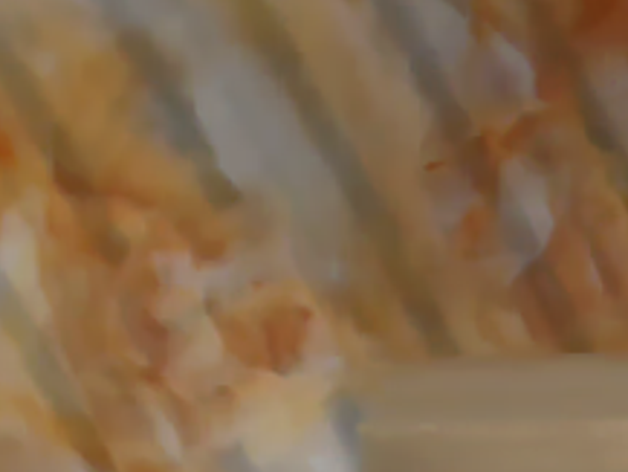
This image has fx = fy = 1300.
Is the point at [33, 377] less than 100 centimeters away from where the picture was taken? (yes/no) Yes
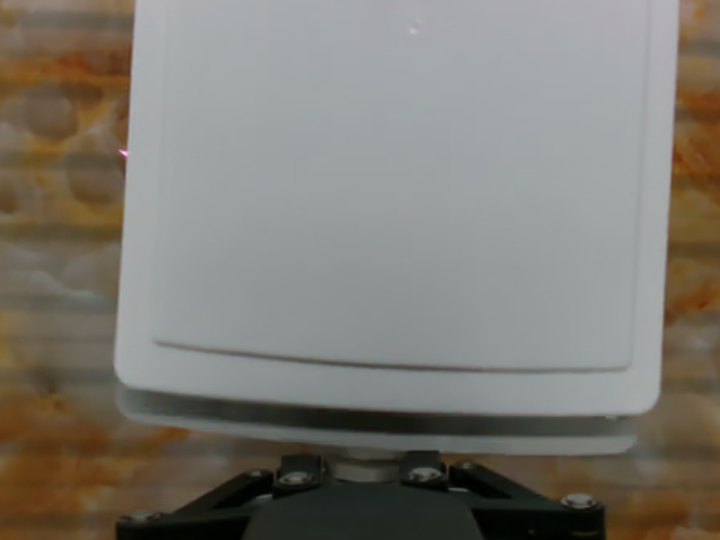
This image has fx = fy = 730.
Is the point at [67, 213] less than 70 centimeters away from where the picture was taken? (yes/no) Yes
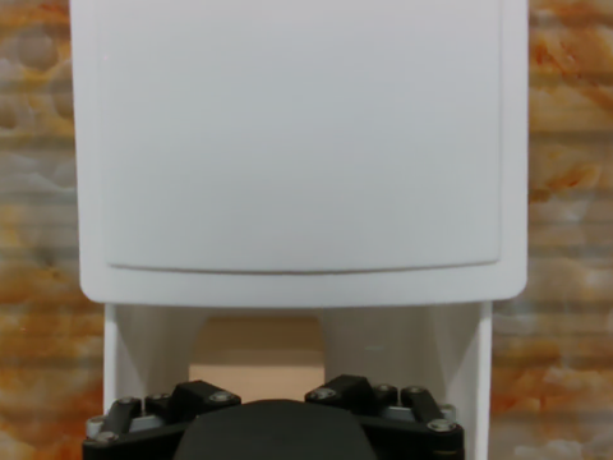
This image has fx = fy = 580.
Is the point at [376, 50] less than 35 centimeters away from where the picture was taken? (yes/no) Yes
